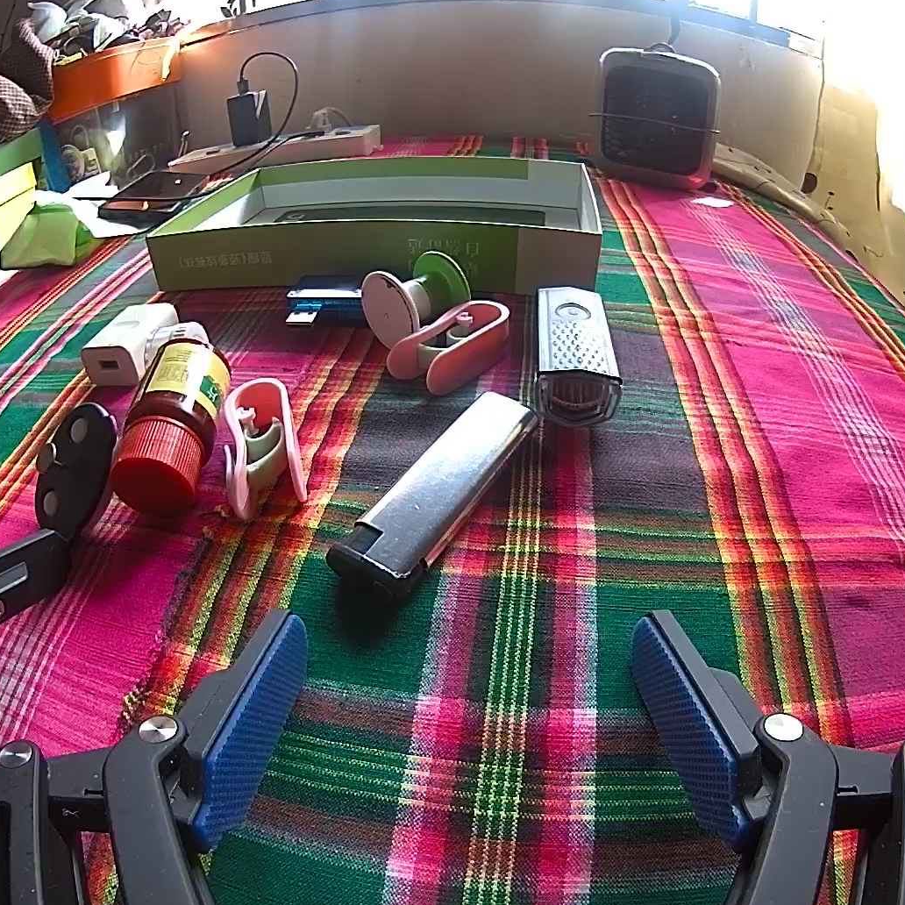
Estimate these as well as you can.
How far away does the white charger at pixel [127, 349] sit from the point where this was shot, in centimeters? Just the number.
18.7
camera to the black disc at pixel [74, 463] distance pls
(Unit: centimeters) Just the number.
13.8
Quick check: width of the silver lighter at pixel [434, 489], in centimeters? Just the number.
2.1
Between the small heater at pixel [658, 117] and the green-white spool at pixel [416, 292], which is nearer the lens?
green-white spool
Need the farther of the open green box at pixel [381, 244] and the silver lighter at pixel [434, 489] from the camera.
open green box
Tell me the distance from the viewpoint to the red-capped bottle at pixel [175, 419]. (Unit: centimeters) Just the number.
14.4
